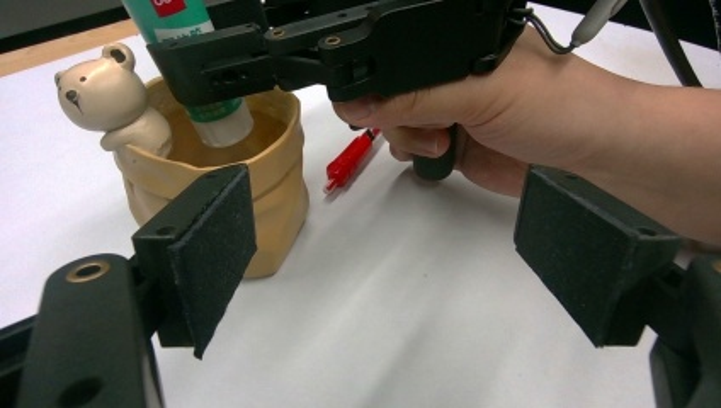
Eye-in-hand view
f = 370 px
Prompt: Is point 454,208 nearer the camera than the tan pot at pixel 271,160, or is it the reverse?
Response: The tan pot at pixel 271,160.

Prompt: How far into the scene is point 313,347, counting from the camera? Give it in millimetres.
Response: 163mm.

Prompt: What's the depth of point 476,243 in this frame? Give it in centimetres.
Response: 20.6cm.

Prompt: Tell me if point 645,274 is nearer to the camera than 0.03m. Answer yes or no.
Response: No.

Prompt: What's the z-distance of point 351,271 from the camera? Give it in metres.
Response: 0.191m.

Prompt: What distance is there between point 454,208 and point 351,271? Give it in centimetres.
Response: 7.8cm.

